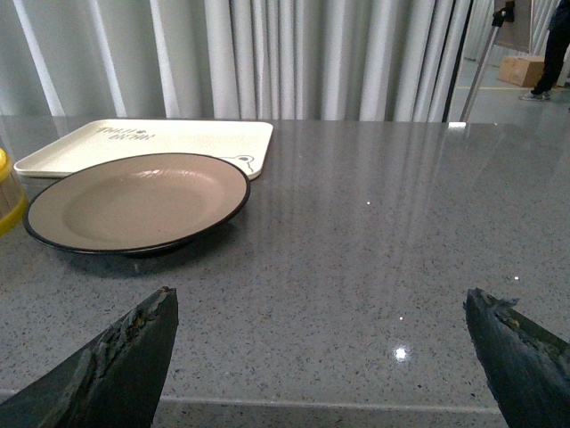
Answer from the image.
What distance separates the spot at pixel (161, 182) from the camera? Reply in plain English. That's 453 mm.
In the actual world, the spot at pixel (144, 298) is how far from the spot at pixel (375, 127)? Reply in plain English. Roughly 623 mm in a straight line.
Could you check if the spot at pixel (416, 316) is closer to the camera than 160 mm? No
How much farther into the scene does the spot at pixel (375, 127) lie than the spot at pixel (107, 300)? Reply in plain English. Approximately 465 mm.
